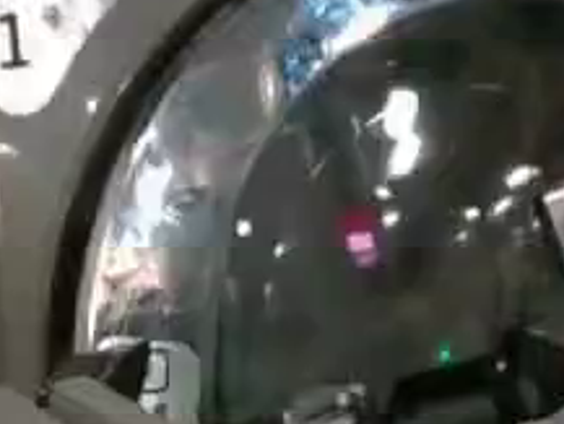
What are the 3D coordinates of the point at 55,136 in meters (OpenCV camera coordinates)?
(-0.135, -0.046, 0.516)

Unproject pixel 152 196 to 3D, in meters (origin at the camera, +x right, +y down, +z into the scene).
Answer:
(-0.077, -0.010, 0.516)

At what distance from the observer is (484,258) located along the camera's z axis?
586 millimetres

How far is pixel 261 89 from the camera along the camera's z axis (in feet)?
1.75

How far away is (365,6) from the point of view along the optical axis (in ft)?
1.79

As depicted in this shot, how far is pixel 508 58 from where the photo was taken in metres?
0.60

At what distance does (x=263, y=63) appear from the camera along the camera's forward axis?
53.2cm

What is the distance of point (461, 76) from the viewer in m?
0.59

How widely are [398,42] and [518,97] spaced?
104 mm

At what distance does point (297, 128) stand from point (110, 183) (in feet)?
0.41

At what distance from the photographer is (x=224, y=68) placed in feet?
1.73

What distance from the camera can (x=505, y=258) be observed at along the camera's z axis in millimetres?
588

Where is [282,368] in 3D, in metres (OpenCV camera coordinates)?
(0.001, 0.099, 0.559)

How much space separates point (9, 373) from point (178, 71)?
0.20m

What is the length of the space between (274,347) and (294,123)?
145 mm

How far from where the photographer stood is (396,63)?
0.57 m
